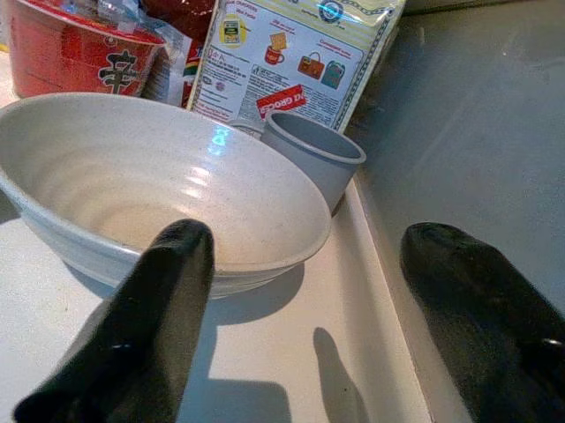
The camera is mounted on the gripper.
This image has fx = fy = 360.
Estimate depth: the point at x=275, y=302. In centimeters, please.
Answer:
Roughly 21.5 centimeters.
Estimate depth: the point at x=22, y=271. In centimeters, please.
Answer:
Roughly 16.5 centimeters.
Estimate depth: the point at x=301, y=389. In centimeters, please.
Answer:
Roughly 17.0 centimeters.
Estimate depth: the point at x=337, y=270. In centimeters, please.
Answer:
Roughly 26.8 centimeters.
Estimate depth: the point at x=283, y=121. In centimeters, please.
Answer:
Roughly 30.7 centimeters.
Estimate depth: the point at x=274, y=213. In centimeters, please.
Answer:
Roughly 22.4 centimeters.
